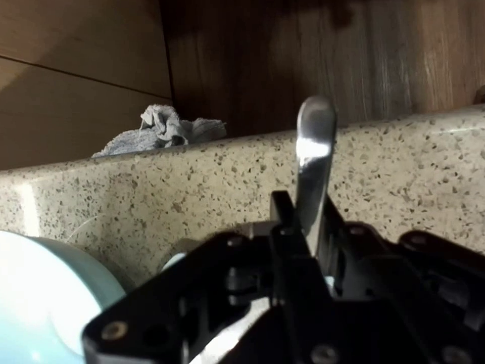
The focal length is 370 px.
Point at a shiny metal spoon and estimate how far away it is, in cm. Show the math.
Position in the image: (316, 119)
Endpoints: (297, 174), (329, 176)
Size in the image = sqrt((329 - 297)^2 + (176 - 174)^2) = 32 px
Physical size: about 1.1 cm
Distance from the camera = focal length * physical size / size in the image = 370 * 1.1 / 32 = 12.7 cm
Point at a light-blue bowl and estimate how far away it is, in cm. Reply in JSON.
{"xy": [12, 288], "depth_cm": 29.4}
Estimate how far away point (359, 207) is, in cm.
24.7
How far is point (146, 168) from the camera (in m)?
0.29
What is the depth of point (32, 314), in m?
0.31
